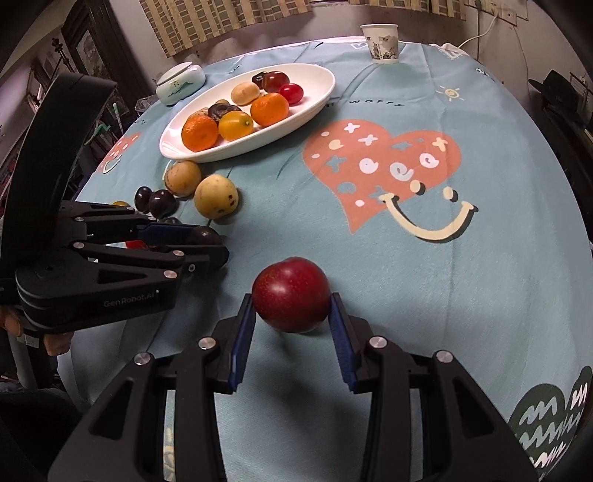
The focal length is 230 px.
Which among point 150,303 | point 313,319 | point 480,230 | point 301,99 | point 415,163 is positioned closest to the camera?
point 150,303

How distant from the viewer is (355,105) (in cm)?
23.5

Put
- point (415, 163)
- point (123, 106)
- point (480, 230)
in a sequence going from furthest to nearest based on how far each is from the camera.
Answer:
point (123, 106), point (415, 163), point (480, 230)

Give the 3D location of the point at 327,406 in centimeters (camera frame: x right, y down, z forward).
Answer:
(1.9, 9.4, 10.5)

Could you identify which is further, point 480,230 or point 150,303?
point 480,230

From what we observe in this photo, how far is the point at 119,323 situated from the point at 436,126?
1.250ft

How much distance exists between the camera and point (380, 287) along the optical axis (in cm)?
13.3

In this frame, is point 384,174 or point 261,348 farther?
point 384,174

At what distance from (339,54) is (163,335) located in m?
0.557

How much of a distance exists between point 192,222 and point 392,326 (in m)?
0.190

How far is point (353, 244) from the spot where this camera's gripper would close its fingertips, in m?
0.058

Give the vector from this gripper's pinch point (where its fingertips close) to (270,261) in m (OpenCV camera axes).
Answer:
(-0.018, -0.023, 0.034)

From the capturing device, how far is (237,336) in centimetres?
8.0

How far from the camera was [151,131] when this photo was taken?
0.380 meters

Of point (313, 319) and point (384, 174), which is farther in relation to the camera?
point (384, 174)

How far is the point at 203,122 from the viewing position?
0.220 meters

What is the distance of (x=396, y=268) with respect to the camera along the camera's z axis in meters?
0.136

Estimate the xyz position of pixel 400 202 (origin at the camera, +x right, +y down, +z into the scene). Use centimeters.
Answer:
(8.1, -3.1, 15.8)

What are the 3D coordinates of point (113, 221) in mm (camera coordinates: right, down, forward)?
(-123, -14, 120)

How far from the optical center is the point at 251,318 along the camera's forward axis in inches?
4.09

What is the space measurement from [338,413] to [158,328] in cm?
15.1

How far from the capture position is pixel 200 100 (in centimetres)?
31.6

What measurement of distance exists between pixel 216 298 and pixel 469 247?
0.187 m

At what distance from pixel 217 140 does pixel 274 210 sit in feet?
0.480

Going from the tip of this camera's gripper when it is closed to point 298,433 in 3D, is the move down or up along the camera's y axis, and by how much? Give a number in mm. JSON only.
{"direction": "down", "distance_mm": 76}

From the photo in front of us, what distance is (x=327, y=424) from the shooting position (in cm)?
9.9

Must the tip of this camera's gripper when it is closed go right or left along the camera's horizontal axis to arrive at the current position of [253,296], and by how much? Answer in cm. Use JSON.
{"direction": "left", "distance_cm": 2.1}
